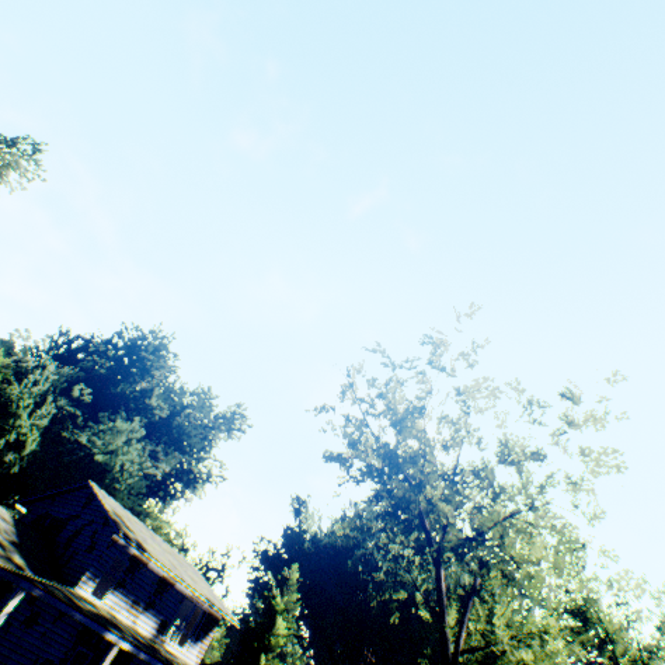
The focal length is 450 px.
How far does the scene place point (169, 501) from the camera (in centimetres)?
4704

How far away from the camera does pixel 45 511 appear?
97.7ft

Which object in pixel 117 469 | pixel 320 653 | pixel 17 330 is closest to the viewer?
pixel 117 469

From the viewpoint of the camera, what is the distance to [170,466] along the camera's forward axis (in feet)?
142

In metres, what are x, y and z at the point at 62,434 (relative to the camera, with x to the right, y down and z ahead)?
(-24.71, 9.17, 42.90)

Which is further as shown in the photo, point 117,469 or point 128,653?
point 117,469

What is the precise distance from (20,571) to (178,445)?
28.8 metres

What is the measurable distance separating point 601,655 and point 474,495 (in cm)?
2628

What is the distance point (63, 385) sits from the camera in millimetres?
41359

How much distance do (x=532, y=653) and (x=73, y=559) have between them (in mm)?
23794

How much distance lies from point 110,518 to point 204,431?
28.1 m

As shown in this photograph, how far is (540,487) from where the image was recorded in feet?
71.9

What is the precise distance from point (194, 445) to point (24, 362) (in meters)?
17.8

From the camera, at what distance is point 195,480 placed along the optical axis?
150 feet

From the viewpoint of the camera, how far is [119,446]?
1489 inches

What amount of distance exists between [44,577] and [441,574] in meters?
18.9

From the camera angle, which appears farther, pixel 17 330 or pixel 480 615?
pixel 17 330

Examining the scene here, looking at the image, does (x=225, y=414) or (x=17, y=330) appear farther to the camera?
(x=17, y=330)

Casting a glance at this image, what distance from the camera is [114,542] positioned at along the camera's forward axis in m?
25.0

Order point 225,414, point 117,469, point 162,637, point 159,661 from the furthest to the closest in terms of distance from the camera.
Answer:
point 225,414 → point 117,469 → point 162,637 → point 159,661

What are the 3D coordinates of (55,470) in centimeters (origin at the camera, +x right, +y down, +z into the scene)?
(-2447, 1207, 4165)

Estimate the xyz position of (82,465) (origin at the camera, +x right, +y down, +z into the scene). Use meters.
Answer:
(-23.36, 12.23, 43.88)

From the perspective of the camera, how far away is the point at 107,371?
159 ft
